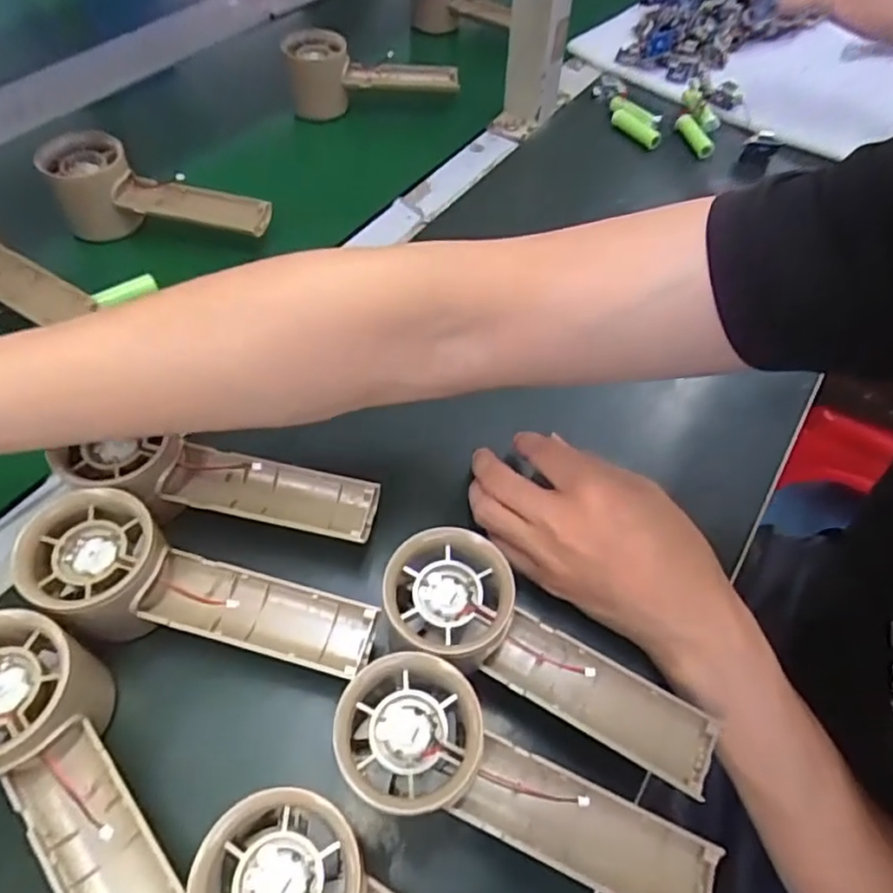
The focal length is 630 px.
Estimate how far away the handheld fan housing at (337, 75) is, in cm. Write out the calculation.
Endpoints: (293, 104), (456, 67)
Real span: about 15.4 cm
Apparent span = sqrt((456 - 293)^2 + (104 - 67)^2) = 167 px
Distance = focal length * real span / apparent span = 630 * 15.4 / 167 = 58.1 cm
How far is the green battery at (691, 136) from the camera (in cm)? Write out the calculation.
Endpoints: (678, 116), (710, 156)
Real span: about 4.7 cm
Apparent span = sqrt((710 - 678)^2 + (156 - 116)^2) = 51 px
Distance = focal length * real span / apparent span = 630 * 4.7 / 51 = 58.1 cm
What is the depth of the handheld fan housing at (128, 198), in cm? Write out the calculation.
Endpoints: (43, 144), (261, 237)
Real span: about 17.6 cm
Apparent span = sqrt((261 - 43)^2 + (237 - 144)^2) = 237 px
Distance = focal length * real span / apparent span = 630 * 17.6 / 237 = 46.8 cm
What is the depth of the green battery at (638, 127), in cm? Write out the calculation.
Endpoints: (611, 113), (658, 144)
Real span: about 5.2 cm
Apparent span = sqrt((658 - 611)^2 + (144 - 113)^2) = 56 px
Distance = focal length * real span / apparent span = 630 * 5.2 / 56 = 58.5 cm
